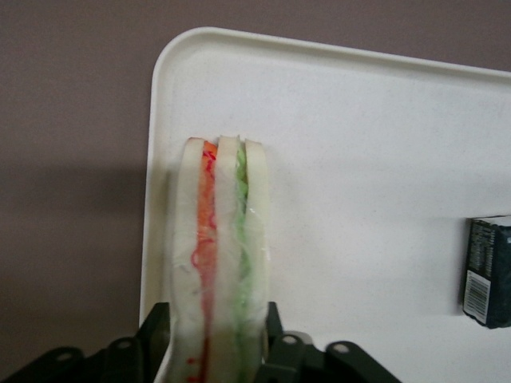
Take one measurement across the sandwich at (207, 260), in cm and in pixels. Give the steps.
Physical size ≈ 4.5 cm
Edge pixels: (170, 257), (267, 265)
Size in the image = sqrt((267 - 170)^2 + (265 - 257)^2) = 97 px
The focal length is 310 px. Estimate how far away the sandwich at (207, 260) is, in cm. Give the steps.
Distance = focal length * physical size / size in the image = 310 * 4.5 / 97 = 14.4 cm
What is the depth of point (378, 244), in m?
0.220
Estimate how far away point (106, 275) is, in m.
0.209
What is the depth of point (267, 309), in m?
0.143
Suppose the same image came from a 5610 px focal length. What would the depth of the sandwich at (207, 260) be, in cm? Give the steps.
Distance = focal length * physical size / size in the image = 5610 * 4.5 / 97 = 260.3 cm
